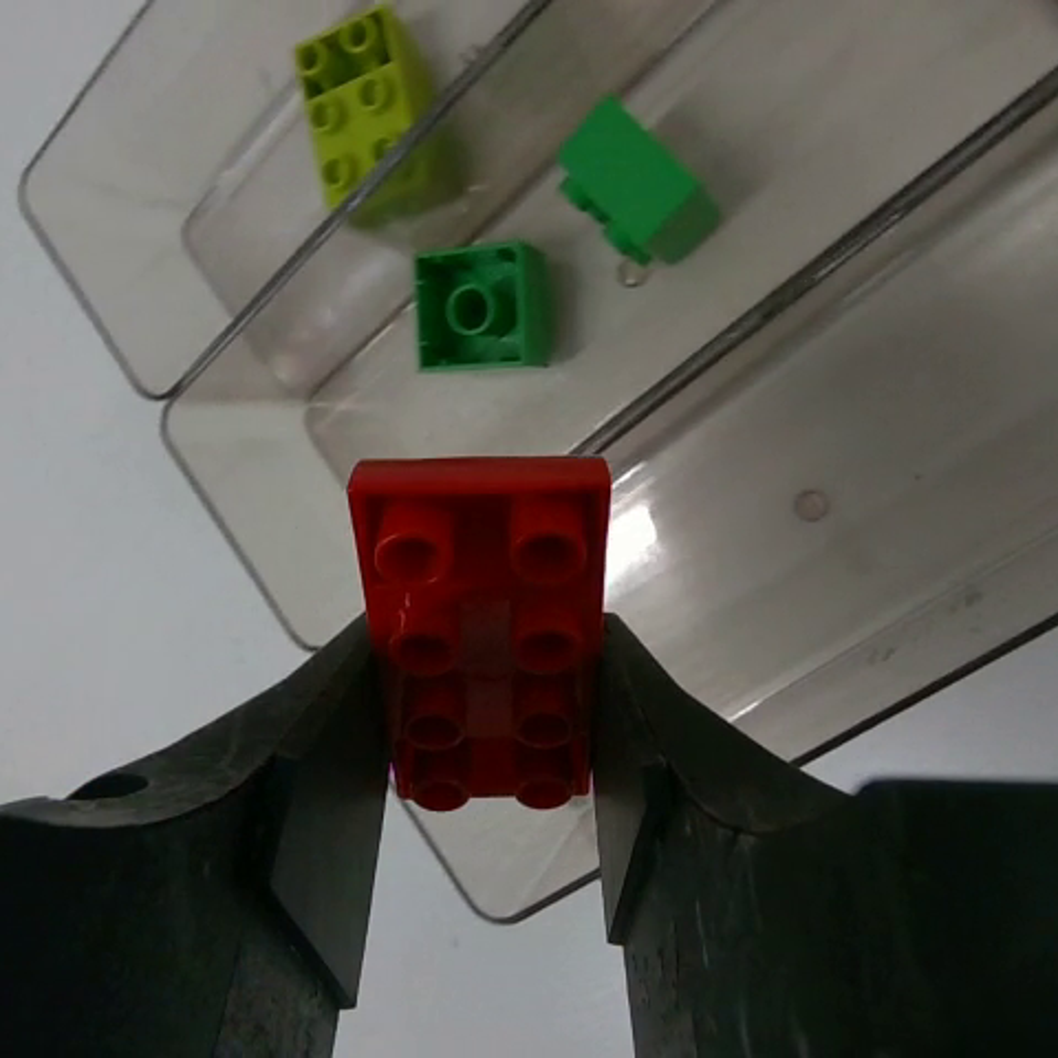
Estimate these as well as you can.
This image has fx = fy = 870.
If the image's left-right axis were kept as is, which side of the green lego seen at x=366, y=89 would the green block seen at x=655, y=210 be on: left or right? right
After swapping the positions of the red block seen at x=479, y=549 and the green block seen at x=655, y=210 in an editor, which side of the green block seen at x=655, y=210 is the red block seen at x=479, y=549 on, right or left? right
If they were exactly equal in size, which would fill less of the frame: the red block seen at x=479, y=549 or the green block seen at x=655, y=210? the green block
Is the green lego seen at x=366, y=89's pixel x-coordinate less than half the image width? yes
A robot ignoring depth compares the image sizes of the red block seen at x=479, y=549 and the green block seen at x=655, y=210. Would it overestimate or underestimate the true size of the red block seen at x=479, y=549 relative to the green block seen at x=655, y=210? overestimate
